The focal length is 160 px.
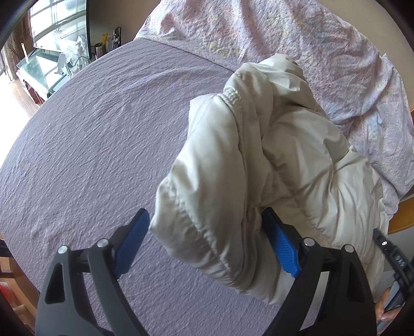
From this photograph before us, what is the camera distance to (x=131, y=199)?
15.6 cm

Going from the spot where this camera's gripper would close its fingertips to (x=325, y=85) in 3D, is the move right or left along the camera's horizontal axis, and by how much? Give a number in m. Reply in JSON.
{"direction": "right", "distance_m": 0.249}

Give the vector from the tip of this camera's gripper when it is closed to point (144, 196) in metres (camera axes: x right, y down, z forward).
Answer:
(-0.066, -0.005, 0.030)

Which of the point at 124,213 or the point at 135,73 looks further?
the point at 135,73

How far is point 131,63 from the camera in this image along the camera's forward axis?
233mm

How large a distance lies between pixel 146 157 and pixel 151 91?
114mm

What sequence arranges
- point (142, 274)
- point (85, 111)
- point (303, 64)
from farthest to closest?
point (303, 64) → point (85, 111) → point (142, 274)

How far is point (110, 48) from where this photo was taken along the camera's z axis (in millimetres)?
466

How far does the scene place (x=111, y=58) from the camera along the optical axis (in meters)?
0.230

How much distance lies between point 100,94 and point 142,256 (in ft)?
0.786

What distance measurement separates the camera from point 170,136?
0.639ft

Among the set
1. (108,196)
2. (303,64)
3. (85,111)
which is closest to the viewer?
(108,196)

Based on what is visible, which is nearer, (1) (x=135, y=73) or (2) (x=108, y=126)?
(2) (x=108, y=126)

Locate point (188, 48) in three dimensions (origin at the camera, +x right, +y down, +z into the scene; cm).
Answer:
(-3.9, -25.7, 26.8)

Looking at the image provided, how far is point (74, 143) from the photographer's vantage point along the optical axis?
0.514ft

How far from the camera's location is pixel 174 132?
7.83 inches

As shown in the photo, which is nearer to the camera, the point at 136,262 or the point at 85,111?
the point at 136,262

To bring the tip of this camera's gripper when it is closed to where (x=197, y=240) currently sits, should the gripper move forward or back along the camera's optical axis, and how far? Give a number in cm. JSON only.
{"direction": "back", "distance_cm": 5.4}

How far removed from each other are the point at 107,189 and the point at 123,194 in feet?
0.070

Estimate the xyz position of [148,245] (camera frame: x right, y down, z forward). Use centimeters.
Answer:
(-5.9, 8.0, 14.3)

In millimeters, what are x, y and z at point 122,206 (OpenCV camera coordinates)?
(-90, 41, 150)

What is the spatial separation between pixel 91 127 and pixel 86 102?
2.29 inches

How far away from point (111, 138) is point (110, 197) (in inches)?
2.96

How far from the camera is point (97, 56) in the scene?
17.55 inches

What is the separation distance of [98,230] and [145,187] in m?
0.075

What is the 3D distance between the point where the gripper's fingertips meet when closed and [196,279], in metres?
0.086

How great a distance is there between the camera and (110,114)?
18.5 centimetres
